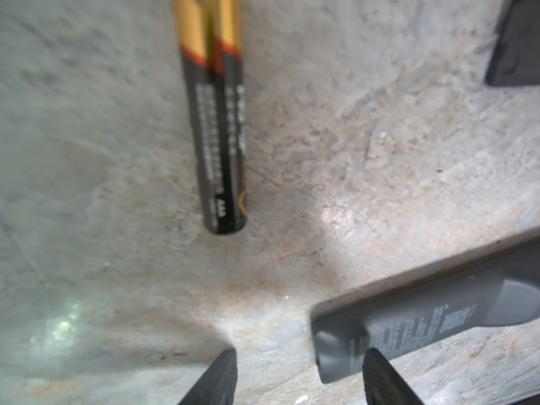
From the wrist camera view, how far is the black remote control at pixel (487, 305) from the fingertips? About 8.7 centimetres.
